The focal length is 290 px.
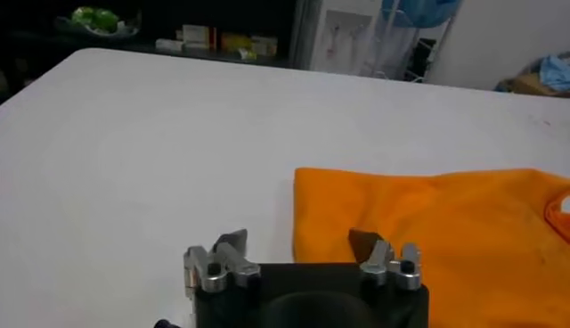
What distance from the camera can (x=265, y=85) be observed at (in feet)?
1.616

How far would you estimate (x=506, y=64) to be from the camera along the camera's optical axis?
210.0 cm

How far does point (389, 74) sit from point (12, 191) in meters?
2.121

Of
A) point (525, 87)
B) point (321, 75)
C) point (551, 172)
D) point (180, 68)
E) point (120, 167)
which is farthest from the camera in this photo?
point (525, 87)

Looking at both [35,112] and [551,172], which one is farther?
[551,172]

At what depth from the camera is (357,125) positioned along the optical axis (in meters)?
0.431

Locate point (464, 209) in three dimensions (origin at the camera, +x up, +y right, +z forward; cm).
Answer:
(-4.4, 18.0, 29.5)

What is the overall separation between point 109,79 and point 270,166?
0.288 metres

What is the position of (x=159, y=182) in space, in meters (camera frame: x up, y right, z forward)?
(-0.015, -0.121, 0.277)

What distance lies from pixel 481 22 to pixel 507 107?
1.739 meters

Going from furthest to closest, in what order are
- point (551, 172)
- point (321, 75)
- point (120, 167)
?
point (321, 75)
point (551, 172)
point (120, 167)

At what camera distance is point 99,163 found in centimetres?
28.4

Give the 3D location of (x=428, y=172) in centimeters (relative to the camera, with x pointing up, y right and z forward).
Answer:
(-0.7, 17.4, 35.9)

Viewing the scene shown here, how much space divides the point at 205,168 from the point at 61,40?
62.06 inches

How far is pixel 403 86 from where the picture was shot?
0.597m

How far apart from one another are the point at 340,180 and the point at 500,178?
0.195 m

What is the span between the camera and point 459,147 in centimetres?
42.3

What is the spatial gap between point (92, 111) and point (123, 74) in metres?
0.117

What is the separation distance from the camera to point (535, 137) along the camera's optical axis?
49.6 centimetres

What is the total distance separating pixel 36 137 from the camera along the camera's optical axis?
0.299 m

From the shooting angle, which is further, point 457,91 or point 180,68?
point 457,91

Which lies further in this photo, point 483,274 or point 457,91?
point 457,91

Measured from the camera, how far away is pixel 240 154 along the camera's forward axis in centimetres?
32.9
